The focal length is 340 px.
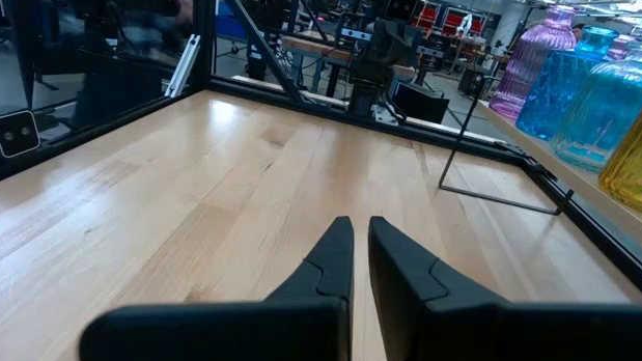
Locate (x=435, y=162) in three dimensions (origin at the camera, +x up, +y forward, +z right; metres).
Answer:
(0.035, 0.641, 0.219)

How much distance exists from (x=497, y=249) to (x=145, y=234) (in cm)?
39.9

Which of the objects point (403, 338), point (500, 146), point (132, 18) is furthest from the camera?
point (500, 146)

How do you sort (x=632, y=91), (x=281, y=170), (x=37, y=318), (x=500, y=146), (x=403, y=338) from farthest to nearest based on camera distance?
1. (x=500, y=146)
2. (x=281, y=170)
3. (x=632, y=91)
4. (x=37, y=318)
5. (x=403, y=338)

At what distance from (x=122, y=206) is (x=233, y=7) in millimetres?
534

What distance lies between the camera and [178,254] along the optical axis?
298mm

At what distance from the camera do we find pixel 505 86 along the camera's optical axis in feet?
1.377

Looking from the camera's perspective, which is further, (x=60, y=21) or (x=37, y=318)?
(x=60, y=21)

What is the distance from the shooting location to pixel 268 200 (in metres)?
0.405

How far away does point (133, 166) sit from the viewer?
41.2 cm

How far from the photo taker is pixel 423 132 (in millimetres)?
734

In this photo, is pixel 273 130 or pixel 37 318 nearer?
pixel 37 318

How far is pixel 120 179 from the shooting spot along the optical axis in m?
0.380

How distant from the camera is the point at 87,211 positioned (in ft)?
1.063

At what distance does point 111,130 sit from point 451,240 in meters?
0.497

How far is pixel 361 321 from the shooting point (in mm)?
275

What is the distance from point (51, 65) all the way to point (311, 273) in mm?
625

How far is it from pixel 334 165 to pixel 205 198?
0.219 meters

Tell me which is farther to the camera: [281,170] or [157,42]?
[157,42]

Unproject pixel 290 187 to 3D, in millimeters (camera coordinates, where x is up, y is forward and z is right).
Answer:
(-9, 444, -40)

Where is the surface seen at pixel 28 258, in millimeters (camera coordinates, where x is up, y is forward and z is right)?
(-61, 261, -229)

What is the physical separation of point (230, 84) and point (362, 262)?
576mm

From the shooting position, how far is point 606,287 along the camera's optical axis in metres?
0.390
